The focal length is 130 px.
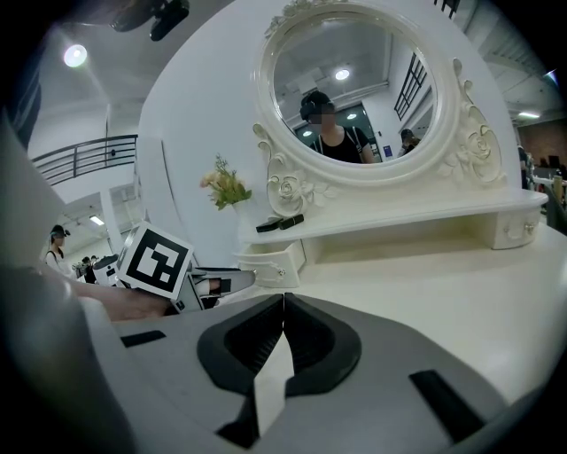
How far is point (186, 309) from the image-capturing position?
11.6 cm

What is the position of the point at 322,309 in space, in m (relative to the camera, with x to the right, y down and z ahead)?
(0.024, 0.052, 0.076)

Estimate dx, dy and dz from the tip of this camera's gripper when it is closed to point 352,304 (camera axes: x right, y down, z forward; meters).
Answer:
(0.101, 0.053, 0.054)

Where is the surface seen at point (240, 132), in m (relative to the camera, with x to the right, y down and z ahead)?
(-0.162, -0.356, 0.426)

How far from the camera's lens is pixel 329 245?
348mm

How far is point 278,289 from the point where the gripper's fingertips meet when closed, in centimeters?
15.2

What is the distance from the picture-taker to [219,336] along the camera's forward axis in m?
0.049

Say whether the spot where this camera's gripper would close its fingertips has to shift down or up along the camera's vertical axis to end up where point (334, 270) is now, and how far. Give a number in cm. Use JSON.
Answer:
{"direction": "down", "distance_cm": 3.2}

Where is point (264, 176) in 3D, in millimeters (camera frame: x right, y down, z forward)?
(-69, -181, 454)

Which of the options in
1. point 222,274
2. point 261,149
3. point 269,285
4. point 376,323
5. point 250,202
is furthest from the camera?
point 250,202

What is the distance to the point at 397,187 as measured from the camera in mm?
235

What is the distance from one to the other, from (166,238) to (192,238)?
106.6 cm

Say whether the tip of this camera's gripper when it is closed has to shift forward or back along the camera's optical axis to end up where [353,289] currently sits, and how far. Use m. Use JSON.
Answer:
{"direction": "forward", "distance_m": 0.081}

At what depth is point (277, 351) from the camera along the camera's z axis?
12.3 cm

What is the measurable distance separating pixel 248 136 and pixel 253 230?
33.6 centimetres

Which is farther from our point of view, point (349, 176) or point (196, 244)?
point (196, 244)

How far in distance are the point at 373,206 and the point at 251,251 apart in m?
0.322

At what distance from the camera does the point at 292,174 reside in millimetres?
352

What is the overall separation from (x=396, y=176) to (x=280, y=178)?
293 mm

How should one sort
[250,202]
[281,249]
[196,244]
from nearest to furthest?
[281,249] → [250,202] → [196,244]

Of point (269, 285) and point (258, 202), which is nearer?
point (269, 285)

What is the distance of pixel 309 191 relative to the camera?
0.346 metres

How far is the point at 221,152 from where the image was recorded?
511mm

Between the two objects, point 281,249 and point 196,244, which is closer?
point 281,249

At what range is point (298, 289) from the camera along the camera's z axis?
0.755 feet

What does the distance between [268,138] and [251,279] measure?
37.0cm

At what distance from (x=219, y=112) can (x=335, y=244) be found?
2.286 feet
